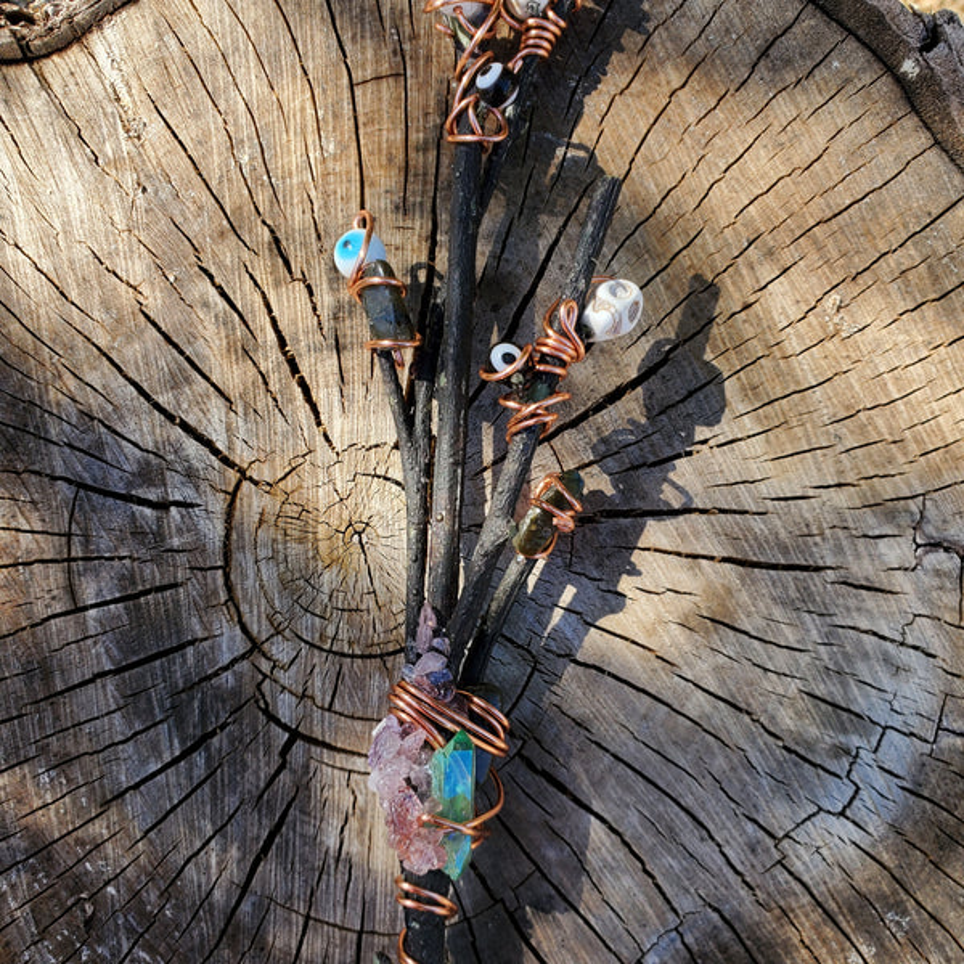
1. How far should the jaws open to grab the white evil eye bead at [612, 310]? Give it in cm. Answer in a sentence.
In reality, the white evil eye bead at [612, 310] is 1.0 centimetres wide.
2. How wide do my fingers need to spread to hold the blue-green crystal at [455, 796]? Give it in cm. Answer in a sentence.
The span of the blue-green crystal at [455, 796] from edge to edge is 0.8 centimetres.
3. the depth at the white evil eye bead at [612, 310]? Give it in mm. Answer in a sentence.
Along the camera's viewing axis, the white evil eye bead at [612, 310] is 251 millimetres out.
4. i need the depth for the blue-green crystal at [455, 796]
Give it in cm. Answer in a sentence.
From the viewpoint of this photo, the blue-green crystal at [455, 796] is 24.8 centimetres away.
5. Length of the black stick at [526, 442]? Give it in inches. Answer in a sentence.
In the real world, the longest dimension of the black stick at [526, 442] is about 4.1 inches.
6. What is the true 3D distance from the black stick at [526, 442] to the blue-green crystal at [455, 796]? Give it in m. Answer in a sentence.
A straight line from the black stick at [526, 442] to the blue-green crystal at [455, 796] would be 0.071 metres long.
